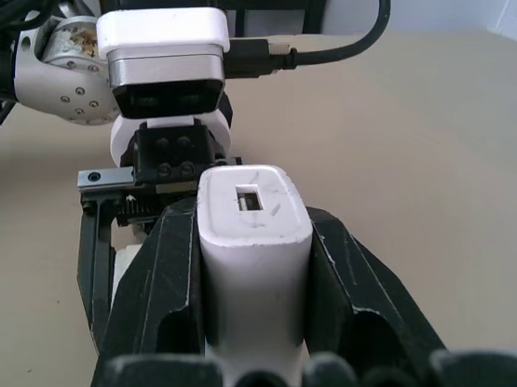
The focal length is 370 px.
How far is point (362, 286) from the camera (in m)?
0.06
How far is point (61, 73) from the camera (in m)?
0.22
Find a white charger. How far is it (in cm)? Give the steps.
Location: (254, 225)
Edge pixels: (207, 278), (305, 276)
Size in pixels = sqrt((305 - 207)^2 + (278 - 276)^2) = 98 px
Physical size ≈ 1.9 cm
Distance from the camera = focal length * physical size / size in pixels = 370 * 1.9 / 98 = 7.2 cm
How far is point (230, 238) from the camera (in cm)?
6.9
